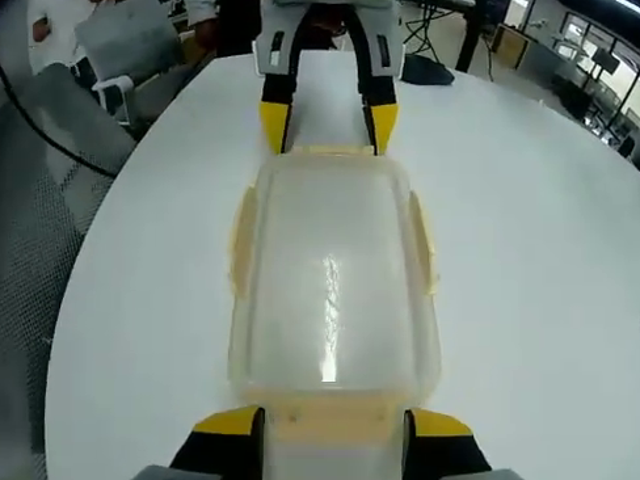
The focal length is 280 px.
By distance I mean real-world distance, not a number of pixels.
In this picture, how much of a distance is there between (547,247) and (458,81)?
32.0 centimetres

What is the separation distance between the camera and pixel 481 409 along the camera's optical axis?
11.7 cm

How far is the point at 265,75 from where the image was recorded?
17.3 cm

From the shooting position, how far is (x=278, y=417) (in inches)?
4.58

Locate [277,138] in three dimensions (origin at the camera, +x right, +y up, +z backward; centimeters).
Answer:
(-3.2, 7.8, -19.9)

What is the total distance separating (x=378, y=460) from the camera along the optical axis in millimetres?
106

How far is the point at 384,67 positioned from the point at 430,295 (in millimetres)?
161

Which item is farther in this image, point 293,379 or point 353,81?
point 353,81

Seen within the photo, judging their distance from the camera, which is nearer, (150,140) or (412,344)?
(412,344)

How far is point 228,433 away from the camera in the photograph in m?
0.072

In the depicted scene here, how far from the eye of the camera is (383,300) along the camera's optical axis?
15.4cm

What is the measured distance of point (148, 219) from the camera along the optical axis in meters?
0.190

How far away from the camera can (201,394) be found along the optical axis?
124 millimetres

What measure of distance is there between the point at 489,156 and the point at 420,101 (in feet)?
0.365

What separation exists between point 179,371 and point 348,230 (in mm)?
138

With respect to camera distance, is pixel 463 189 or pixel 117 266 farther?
pixel 463 189

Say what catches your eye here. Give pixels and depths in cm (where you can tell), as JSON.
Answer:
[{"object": "clear plastic container", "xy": [329, 276]}, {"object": "white table", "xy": [537, 282], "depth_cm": 16.3}]

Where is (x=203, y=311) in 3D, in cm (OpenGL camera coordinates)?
(-7.0, -4.1, -15.1)
